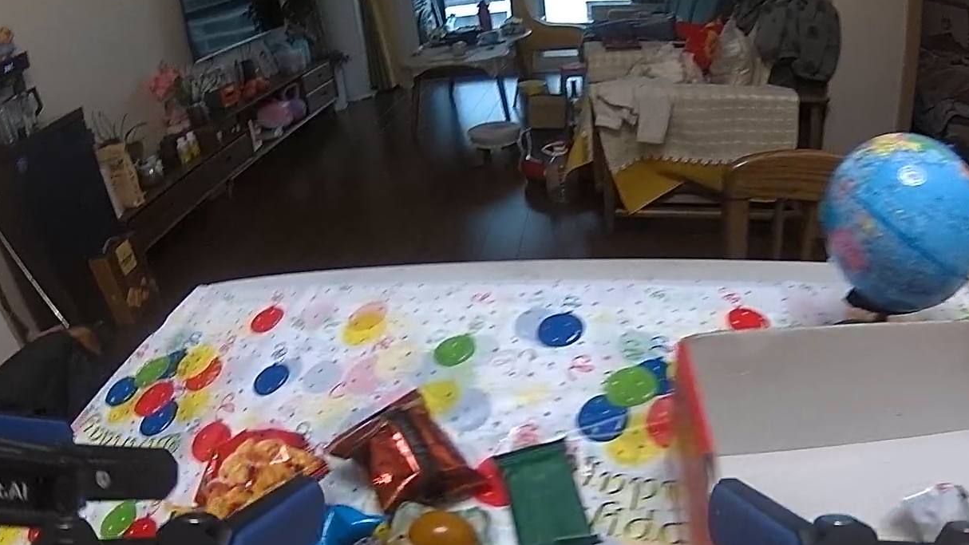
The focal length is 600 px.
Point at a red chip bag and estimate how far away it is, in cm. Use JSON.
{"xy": [254, 465], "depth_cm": 37.0}
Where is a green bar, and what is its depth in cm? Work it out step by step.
Pixel: (547, 503)
Edge pixels: (513, 511), (578, 492)
Apparent span = √((578 - 513)² + (511 - 492)²) = 68 px
Real span ≈ 4.5 cm
Depth = focal length × real span / apparent span = 600 × 4.5 / 68 = 39.7 cm
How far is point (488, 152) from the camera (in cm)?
311.6
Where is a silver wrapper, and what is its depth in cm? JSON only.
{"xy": [935, 505], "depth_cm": 30.8}
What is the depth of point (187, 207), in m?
2.579
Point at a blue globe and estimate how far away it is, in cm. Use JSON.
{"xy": [907, 220], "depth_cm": 34.3}
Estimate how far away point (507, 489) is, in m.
0.407
